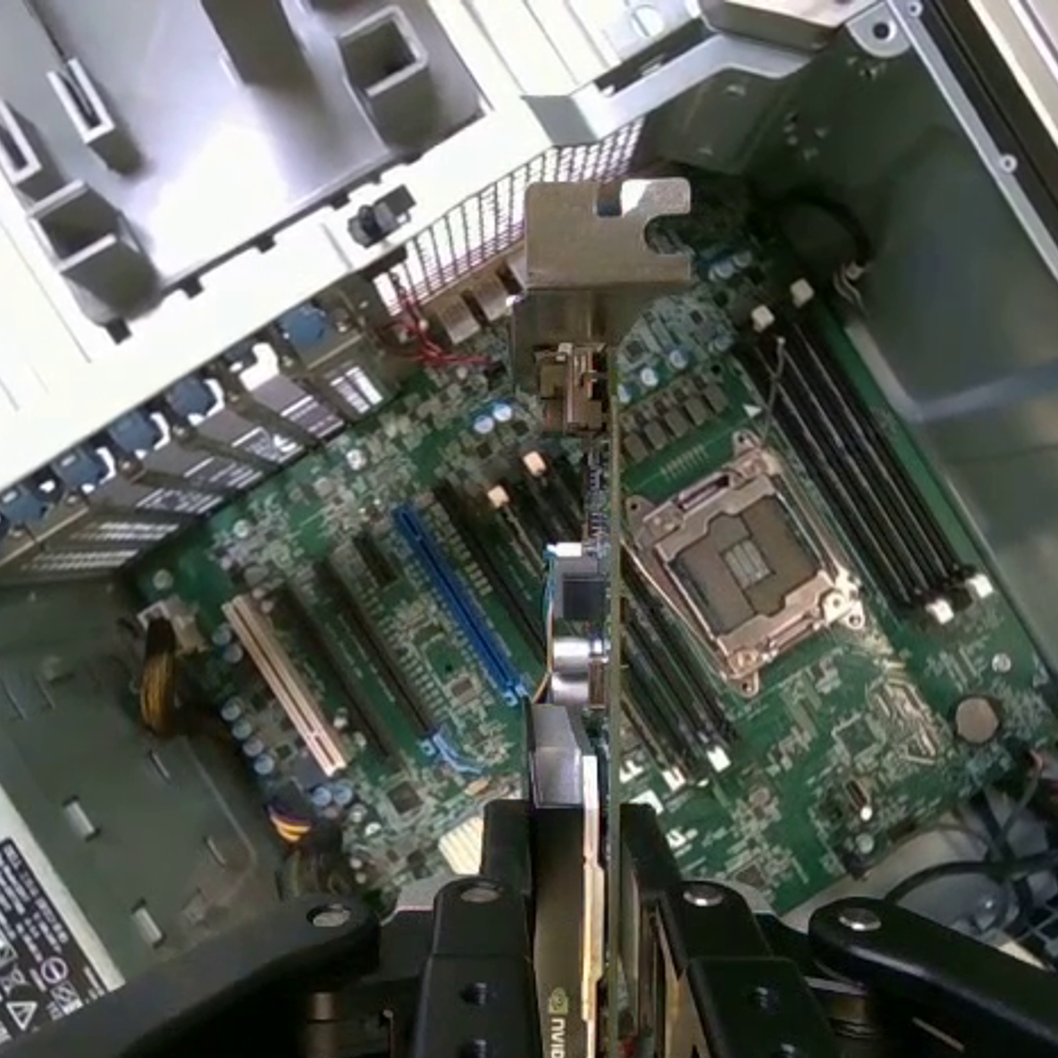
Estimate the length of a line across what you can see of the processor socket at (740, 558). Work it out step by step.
True span: about 8.1 cm
Edge pixels: (695, 485), (793, 644)
Apparent span = sqrt((793 - 695)^2 + (644 - 485)^2) = 187 px
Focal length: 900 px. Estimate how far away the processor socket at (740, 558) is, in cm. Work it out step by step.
Depth = focal length * true span / apparent span = 900 * 8.1 / 187 = 39.0 cm
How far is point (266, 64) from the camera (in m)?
0.400
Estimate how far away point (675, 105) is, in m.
0.285
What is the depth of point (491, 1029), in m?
0.083
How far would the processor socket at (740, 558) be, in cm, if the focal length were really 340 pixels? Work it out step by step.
Depth = focal length * true span / apparent span = 340 * 8.1 / 187 = 14.7 cm
